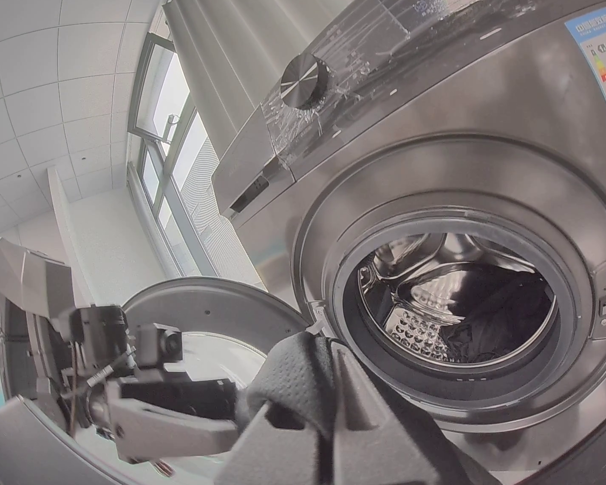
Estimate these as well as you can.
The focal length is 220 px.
Query: Can you tell if the spot at pixel (x=135, y=126) is closer to the camera than the spot at pixel (x=417, y=129)?
Result: nope
Query: Depth reading at the spot at pixel (x=348, y=270) in inches? A rough figure will do.
Result: 11
Query: Work out which of the spot at pixel (x=517, y=161) and the spot at pixel (x=169, y=189) is closer to the camera.
Result: spot at pixel (x=517, y=161)
Query: So how far away from us is the spot at pixel (x=410, y=95) in this picture in inches? A rough figure will do.
Result: 6
